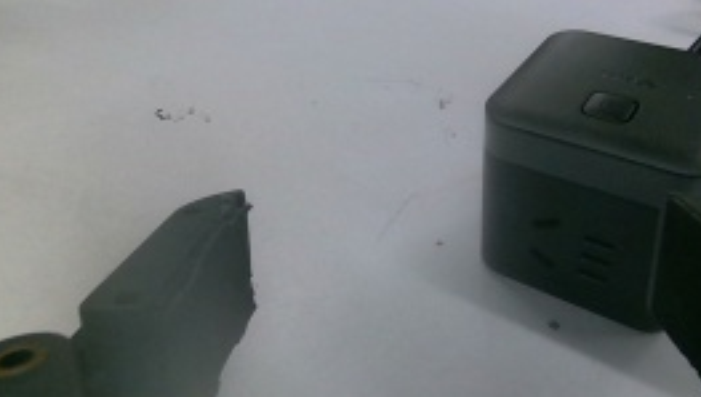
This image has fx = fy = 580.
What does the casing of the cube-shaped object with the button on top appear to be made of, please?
Hard plastic, it seems.
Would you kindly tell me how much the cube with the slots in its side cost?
I'm sorry, but I can't tell its price from the photo.
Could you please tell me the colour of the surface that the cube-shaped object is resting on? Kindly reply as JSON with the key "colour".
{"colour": "white"}
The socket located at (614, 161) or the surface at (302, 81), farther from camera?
the surface at (302, 81)
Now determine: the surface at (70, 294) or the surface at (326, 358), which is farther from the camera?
the surface at (70, 294)
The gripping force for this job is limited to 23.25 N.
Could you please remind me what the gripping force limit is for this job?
23.25 N
